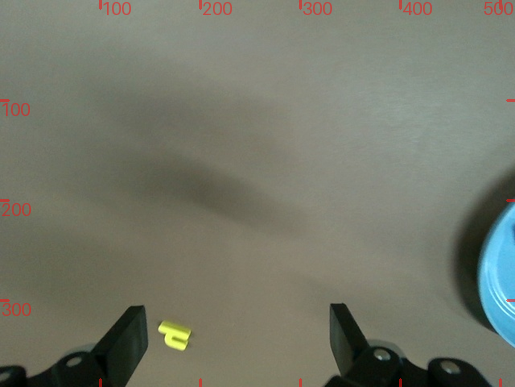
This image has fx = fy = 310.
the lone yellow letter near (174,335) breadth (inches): 1.3
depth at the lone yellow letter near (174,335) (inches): 13.0
